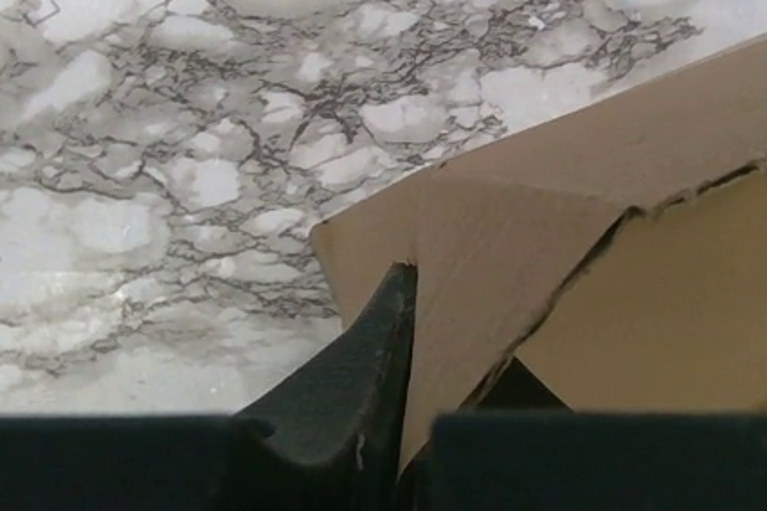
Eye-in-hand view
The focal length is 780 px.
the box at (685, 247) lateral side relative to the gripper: right
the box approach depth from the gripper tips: 14.1 cm
